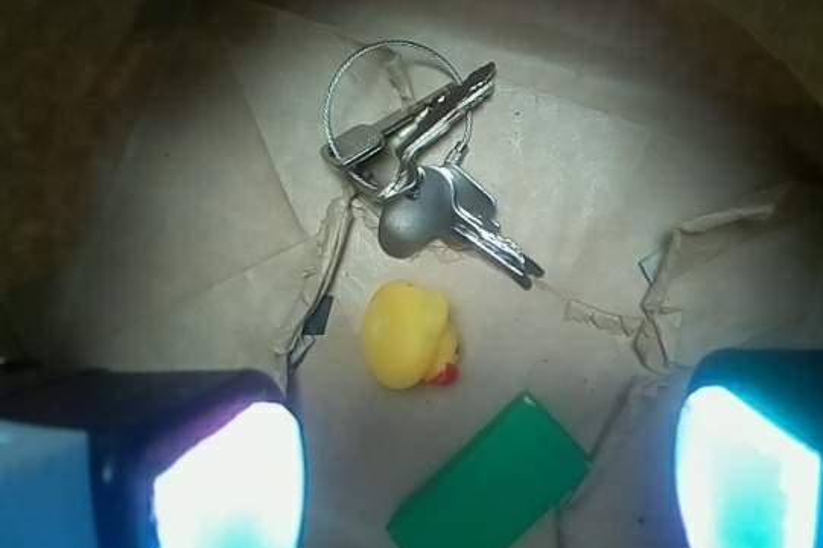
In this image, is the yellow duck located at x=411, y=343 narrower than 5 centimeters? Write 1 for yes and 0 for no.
1
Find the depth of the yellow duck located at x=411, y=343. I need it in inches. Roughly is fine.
Approx. 6 inches
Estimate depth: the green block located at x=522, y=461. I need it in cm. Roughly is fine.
Approx. 15 centimeters
